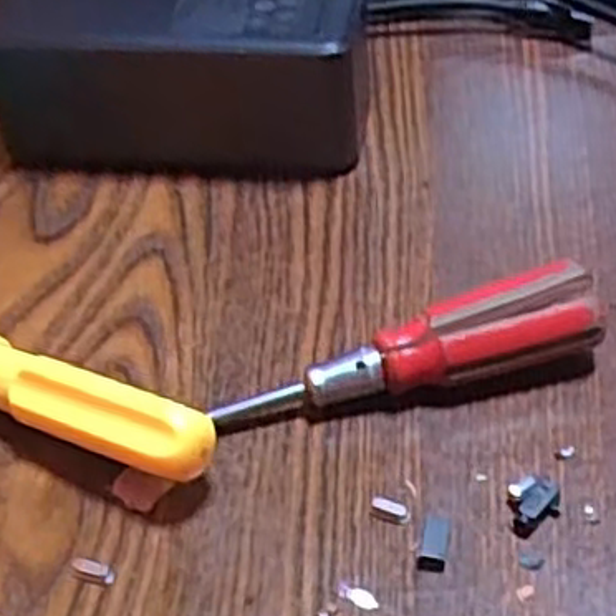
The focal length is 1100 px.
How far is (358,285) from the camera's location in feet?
1.136

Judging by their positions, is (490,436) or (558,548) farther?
(490,436)

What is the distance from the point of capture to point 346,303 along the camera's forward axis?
13.42 inches

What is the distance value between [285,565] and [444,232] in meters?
0.137

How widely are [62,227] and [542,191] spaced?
6.42 inches

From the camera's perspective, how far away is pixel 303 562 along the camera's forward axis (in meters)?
0.271

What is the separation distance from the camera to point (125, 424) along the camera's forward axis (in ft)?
0.913

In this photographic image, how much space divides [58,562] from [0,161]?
7.12 inches

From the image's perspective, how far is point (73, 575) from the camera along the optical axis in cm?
27.5

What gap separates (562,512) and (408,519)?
0.040m

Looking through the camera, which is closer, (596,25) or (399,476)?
(399,476)

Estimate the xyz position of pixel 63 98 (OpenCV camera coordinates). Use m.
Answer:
(-0.082, -0.070, 0.383)

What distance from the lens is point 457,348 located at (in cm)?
29.9

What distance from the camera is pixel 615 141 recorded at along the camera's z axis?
15.51 inches

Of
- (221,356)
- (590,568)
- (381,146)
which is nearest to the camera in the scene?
(590,568)

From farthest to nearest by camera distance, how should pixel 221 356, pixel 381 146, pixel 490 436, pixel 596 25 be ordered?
pixel 596 25 → pixel 381 146 → pixel 221 356 → pixel 490 436

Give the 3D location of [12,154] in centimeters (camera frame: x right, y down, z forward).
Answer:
(-10.5, -5.4, 40.8)

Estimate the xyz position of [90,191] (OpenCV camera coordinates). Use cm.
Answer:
(-7.5, -4.0, 39.2)

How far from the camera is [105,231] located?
0.377 m

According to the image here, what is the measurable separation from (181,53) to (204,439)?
5.69 inches

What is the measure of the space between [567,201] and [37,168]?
18.9 cm

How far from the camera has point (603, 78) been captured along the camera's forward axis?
0.431 meters

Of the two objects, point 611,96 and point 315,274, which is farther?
point 611,96
